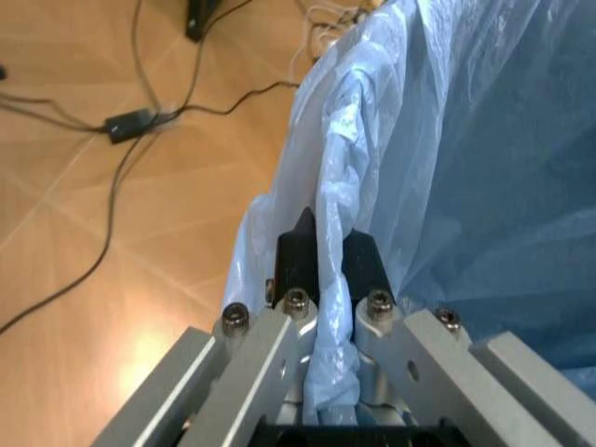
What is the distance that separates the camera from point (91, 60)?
93.2cm

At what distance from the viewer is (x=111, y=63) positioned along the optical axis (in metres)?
0.954

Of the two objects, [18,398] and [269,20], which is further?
[269,20]

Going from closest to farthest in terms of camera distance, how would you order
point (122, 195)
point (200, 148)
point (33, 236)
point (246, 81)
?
point (33, 236)
point (122, 195)
point (200, 148)
point (246, 81)

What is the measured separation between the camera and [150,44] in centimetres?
104.0

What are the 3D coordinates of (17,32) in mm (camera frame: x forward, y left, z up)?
(872, 816, 424)

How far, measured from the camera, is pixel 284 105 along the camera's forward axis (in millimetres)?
1178

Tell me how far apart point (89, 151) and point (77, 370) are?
442mm

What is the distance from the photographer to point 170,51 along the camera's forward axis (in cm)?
106.4

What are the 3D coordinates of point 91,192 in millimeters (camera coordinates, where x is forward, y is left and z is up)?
(792, 544, 67)

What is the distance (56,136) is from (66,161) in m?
0.068

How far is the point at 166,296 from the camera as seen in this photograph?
772 millimetres

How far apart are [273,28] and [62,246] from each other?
1031 mm

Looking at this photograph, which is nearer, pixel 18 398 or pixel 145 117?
pixel 18 398

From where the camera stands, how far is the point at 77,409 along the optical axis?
62.6 centimetres

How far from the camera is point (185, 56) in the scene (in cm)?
108.1

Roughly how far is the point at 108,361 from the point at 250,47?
0.983 metres

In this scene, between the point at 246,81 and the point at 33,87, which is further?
the point at 246,81

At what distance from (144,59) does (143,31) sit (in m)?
0.102

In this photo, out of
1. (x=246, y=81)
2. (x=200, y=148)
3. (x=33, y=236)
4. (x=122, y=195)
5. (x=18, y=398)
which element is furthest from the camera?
(x=246, y=81)

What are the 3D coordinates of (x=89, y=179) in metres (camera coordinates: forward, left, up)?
(0.802, 0.556, 0.094)

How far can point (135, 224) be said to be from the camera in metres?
0.806

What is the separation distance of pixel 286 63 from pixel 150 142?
633 millimetres
